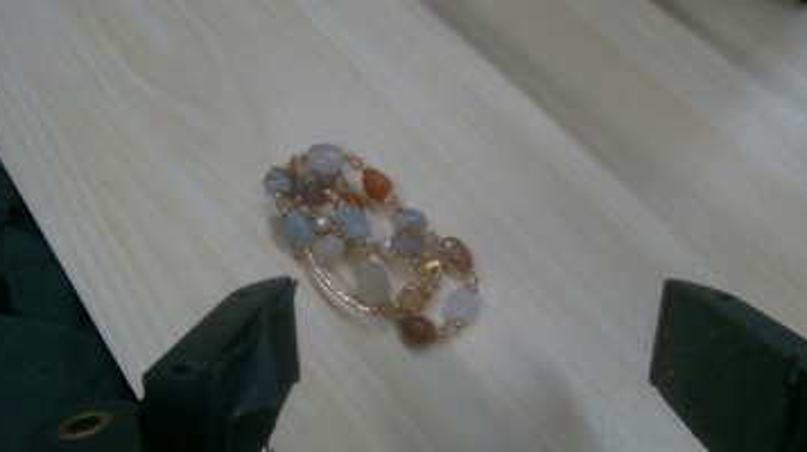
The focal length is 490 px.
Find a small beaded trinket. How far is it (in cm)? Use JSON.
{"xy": [322, 224], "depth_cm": 13.8}
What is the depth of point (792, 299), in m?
0.142
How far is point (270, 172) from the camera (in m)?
0.146
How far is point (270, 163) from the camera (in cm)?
15.4
